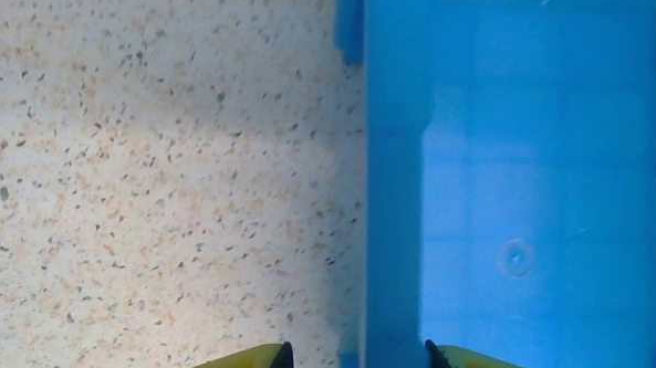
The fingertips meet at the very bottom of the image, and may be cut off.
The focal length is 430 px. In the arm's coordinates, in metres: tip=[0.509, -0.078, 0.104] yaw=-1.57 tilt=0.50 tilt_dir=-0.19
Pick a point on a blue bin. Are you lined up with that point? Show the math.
Blue bin: pixel (535, 73)
Going straight down, the gripper lands at: (358, 366)
Gap right in the image ≈ 0.084 m
Gap up in the image ≈ 0.093 m
Image right, in the arm's axes = (cos(yaw), sin(yaw)) = (cos(-1.57), sin(-1.57)) = (0.001, -1.000)
Image up, in the arm's axes = (-sin(yaw), cos(yaw)) = (1.000, 0.001)
Move = gap right × image right + gap up × image up = 0.084 × (0.001, -1.000) + 0.093 × (1.000, 0.001) = (0.093, -0.084) m
New position = tip + move = (0.509, -0.078) + (0.093, -0.084) = (0.602, -0.162) m
Distance to move = √(0.093² + (-0.084)²) = 0.125 m
Lined up (within 0.02 m)? 0.125 ≥ 0.02, so no
